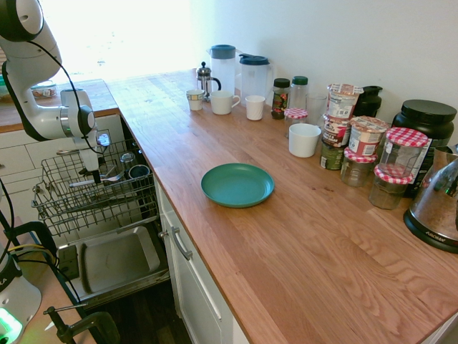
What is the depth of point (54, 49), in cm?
64.3
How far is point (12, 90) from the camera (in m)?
0.695
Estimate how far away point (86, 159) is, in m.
0.912
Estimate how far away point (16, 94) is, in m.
0.706
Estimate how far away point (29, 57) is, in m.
0.612
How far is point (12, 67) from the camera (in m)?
0.638
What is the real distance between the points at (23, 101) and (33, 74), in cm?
12.1
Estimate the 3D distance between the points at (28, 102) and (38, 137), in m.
0.113
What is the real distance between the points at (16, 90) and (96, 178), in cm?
41.9
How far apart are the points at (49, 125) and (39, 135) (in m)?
0.044
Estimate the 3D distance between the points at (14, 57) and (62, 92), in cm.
25.5
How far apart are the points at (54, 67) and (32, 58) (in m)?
0.050
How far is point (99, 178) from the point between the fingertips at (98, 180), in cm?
1.9
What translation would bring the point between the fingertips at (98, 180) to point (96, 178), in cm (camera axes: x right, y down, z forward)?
0.4, -1.2, -2.0
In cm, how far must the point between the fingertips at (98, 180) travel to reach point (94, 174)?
4.3
